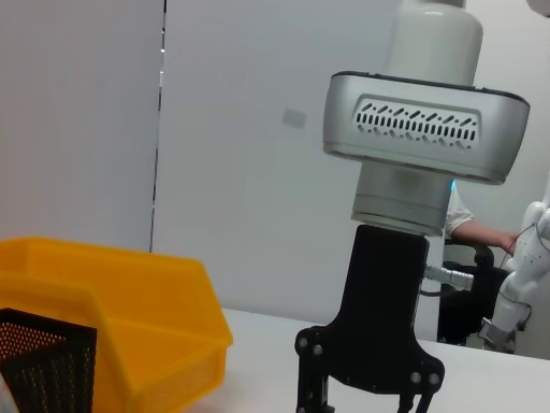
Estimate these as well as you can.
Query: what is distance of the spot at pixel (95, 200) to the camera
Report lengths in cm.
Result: 78.8 centimetres
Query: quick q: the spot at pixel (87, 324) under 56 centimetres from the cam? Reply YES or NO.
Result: YES
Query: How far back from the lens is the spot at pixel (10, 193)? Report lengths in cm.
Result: 65.5 centimetres
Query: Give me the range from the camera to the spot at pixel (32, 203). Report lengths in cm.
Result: 68.7 centimetres
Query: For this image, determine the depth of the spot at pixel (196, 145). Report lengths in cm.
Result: 88.2 centimetres
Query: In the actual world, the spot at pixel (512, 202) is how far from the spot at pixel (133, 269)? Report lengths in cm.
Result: 202.9 centimetres
